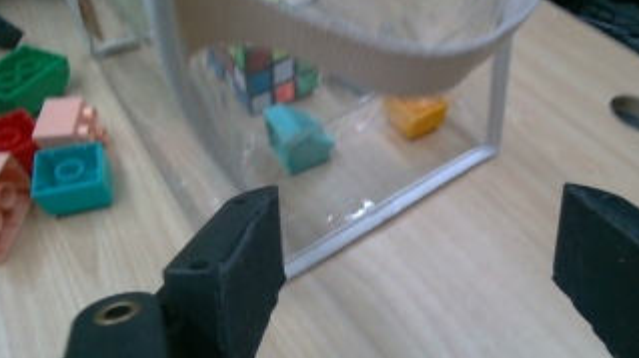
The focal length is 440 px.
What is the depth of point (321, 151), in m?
0.28
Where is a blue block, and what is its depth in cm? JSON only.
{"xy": [71, 177], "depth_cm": 22.9}
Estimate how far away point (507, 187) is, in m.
0.29
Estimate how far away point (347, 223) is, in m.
0.25
